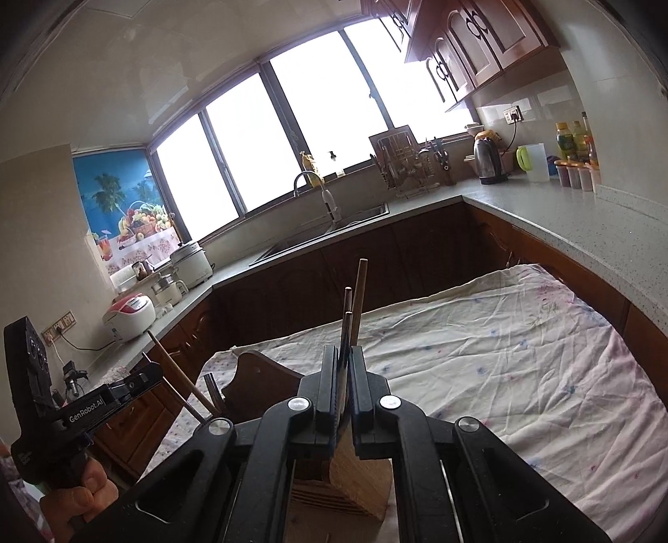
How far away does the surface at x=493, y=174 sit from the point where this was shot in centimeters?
Its depth is about 96.2 cm.
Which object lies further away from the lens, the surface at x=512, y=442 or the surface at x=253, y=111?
The farther one is the surface at x=253, y=111.
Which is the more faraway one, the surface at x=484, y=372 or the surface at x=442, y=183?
Probably the surface at x=442, y=183.
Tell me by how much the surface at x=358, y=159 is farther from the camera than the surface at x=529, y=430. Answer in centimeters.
Roughly 148.0 cm farther from the camera.
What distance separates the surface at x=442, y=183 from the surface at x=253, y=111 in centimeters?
It's about 152.8 cm.
